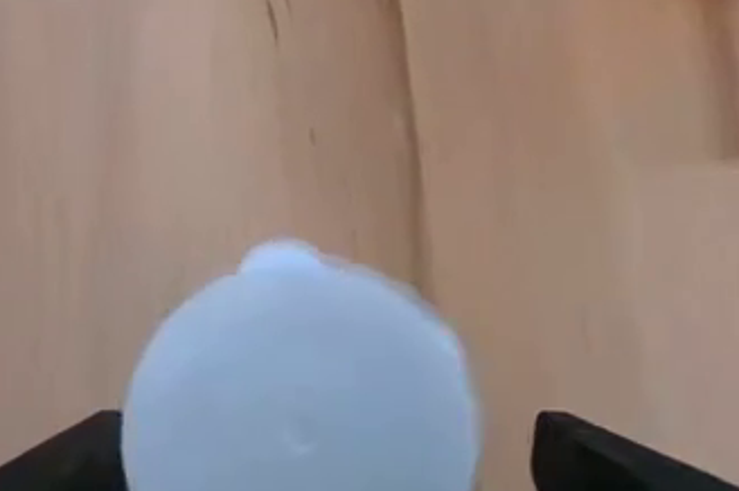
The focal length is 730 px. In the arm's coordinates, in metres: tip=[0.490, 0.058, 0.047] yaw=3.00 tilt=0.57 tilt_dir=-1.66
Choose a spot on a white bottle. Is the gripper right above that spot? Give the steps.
White bottle: pixel (300, 433)
Spot straight below the gripper: (343, 434)
Offset right in the picture ≈ -0.007 m
Offset up in the picture ≈ -0.001 m
Picture right, in the arm's axes = (cos(yaw), sin(yaw)) = (cos(3.00), sin(3.00)) = (-0.990, 0.141)
Picture up, in the arm's axes = (-sin(yaw), cos(yaw)) = (-0.141, -0.990)
Move = offset right · picture right + offset up · picture up = -0.007 · (-0.990, 0.141) + (-0.001) · (-0.141, -0.990) = (0.007, 0.000) m
Target = tip + move = (0.490, 0.058) + (0.007, 0.000) = (0.497, 0.058) m
Length of the move = √(0.007² + 0.000²) = 0.007 m
Lined up (within 0.02 m)? 0.007 < 0.02, so yes
